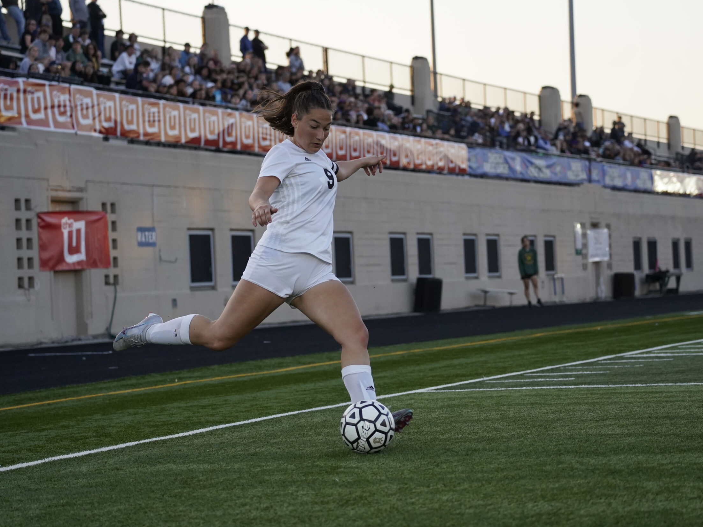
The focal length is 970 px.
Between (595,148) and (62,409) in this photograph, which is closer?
(62,409)

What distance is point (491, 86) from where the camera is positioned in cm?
4590

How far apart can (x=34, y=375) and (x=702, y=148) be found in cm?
5810

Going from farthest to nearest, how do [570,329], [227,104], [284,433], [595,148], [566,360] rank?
[595,148], [227,104], [570,329], [566,360], [284,433]

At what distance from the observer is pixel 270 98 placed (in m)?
6.34

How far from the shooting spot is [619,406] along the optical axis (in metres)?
7.22

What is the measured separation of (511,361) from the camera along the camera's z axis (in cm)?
1298

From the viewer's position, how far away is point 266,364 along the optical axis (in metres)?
14.9

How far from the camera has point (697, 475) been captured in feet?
14.8

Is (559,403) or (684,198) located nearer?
(559,403)

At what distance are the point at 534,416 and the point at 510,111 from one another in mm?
35053

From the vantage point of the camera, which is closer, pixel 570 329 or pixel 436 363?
pixel 436 363

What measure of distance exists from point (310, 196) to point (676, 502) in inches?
114

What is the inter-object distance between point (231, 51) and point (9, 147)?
11.1m

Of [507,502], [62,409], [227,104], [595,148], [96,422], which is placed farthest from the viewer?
[595,148]

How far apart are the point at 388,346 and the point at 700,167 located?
138 feet

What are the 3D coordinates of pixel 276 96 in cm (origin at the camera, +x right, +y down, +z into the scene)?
(-50, -110, 641)

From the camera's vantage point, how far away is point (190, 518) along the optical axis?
4238 mm

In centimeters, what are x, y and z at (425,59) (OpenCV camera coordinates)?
(306, -846, 4021)

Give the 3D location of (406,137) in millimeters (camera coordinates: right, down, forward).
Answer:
(1767, -4058, 31165)

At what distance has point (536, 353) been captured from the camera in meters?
14.3

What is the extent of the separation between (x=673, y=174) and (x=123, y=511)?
47701mm

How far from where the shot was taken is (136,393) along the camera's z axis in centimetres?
1133
